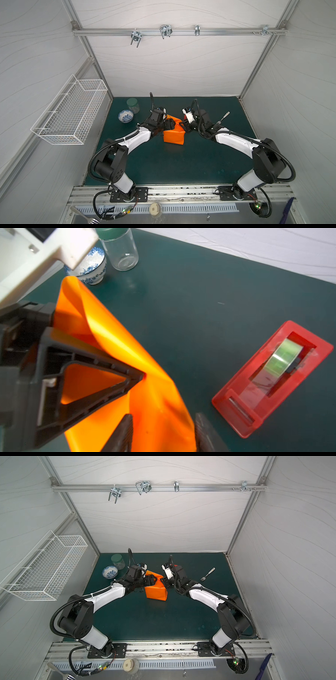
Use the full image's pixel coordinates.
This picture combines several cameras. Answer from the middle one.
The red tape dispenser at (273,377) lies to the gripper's right.
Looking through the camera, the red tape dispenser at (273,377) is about 18.6 cm away.
